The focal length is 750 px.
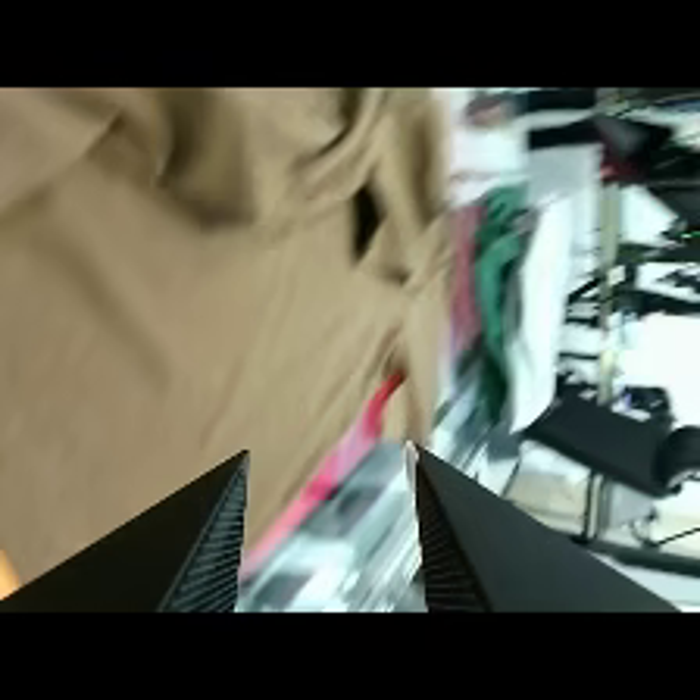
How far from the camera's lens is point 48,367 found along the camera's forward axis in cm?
32.2

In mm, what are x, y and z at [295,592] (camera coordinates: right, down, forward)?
(-23, 172, 561)

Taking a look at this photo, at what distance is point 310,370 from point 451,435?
1.311ft

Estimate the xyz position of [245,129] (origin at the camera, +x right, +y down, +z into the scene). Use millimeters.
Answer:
(-45, -131, 421)

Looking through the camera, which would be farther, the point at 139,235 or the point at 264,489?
the point at 264,489

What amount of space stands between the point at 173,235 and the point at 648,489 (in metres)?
1.649

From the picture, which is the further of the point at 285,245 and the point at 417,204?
the point at 417,204

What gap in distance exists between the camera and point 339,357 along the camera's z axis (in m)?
0.598

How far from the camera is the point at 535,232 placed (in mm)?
950

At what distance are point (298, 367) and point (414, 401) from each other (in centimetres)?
28.4

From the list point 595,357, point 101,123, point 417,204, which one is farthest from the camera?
point 595,357

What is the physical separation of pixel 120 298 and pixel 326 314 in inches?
9.14

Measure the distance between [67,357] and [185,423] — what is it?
3.97 inches

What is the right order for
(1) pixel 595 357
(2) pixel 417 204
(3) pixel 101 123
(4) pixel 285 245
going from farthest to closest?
1. (1) pixel 595 357
2. (2) pixel 417 204
3. (4) pixel 285 245
4. (3) pixel 101 123

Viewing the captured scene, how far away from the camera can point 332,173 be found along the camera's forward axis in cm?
53.9

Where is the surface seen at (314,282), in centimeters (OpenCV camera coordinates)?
(-0.9, -5.7, 54.1)

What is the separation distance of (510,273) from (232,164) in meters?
0.637

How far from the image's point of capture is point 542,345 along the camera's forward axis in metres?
1.040

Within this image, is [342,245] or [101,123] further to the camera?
[342,245]

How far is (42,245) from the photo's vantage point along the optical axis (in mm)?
310

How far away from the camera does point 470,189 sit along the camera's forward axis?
34.30 inches

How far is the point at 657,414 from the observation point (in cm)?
322.6

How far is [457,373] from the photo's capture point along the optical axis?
93.9 centimetres
